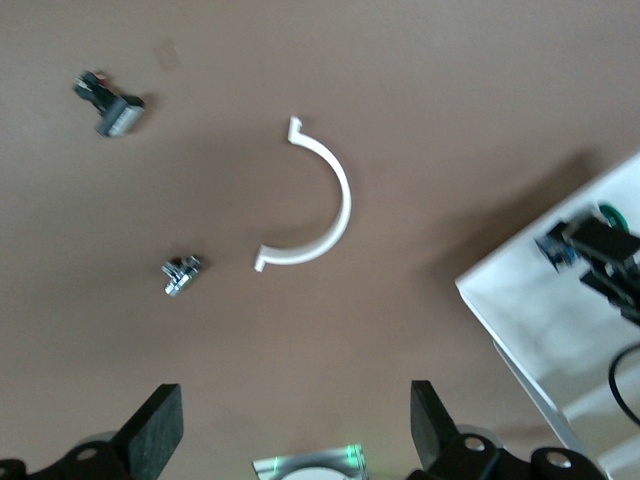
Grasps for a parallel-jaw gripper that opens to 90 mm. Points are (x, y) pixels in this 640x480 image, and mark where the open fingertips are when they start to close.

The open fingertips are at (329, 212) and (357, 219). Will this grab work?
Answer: Yes

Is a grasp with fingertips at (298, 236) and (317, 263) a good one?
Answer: Yes

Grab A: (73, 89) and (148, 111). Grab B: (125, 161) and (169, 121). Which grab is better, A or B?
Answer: A

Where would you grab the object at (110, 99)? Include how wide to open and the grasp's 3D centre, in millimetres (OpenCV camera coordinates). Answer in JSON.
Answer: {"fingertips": [[81, 108], [145, 92]], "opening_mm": 75, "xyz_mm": [-228, -156, 418]}

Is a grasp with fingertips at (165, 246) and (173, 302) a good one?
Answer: Yes

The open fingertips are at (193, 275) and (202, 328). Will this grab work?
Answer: No

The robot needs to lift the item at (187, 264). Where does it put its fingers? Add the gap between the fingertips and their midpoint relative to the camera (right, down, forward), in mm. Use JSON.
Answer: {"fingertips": [[158, 260], [198, 282]], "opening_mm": 59, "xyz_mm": [-190, 36, 510]}

